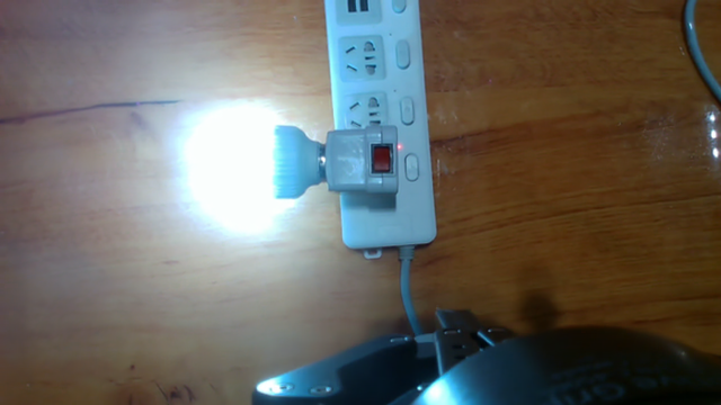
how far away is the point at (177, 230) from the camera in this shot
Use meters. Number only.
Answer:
0.406
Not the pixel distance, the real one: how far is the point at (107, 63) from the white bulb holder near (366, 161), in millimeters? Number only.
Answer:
245
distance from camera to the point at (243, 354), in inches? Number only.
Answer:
15.8
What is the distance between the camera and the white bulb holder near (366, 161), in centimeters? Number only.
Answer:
31.6
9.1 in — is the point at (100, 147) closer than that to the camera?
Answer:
no
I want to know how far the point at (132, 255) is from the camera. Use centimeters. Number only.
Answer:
40.5
